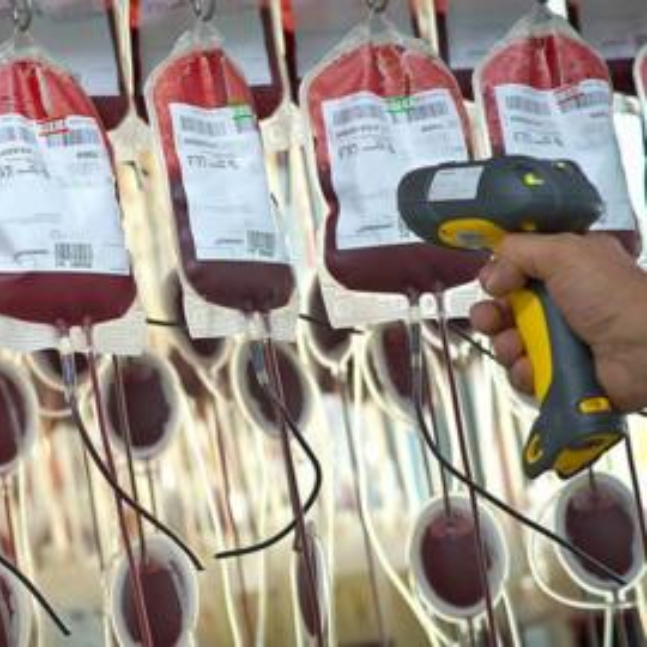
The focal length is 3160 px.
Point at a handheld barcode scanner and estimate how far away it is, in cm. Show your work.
Location: (537, 317)
Edges: (480, 161), (590, 463)
Size in the image = √((590 − 480)² + (463 − 161)²) = 321 px
Physical size ≈ 17.5 cm
Distance from the camera = focal length × physical size / size in the image = 3160 × 17.5 / 321 = 172.3 cm
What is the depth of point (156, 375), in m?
2.08
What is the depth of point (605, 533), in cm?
207.1
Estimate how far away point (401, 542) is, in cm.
212.5
